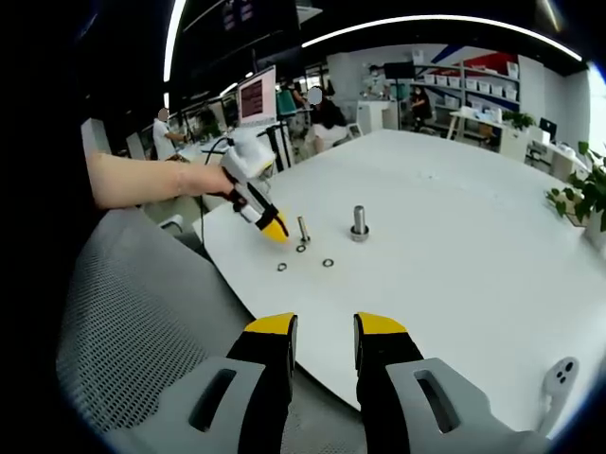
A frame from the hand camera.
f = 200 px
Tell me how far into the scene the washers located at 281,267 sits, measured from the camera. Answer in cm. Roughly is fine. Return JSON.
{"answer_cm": 36}

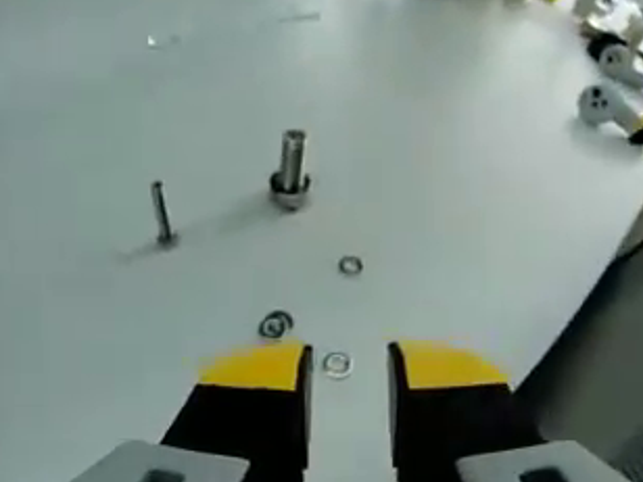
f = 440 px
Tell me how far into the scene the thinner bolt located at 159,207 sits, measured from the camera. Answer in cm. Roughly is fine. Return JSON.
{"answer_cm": 31}

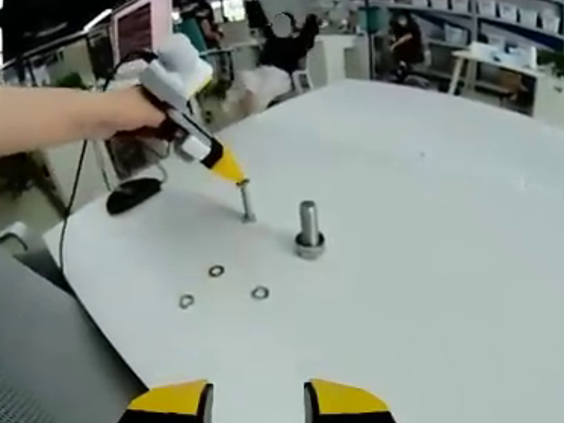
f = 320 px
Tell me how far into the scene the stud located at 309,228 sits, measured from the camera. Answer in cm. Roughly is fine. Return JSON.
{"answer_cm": 36}

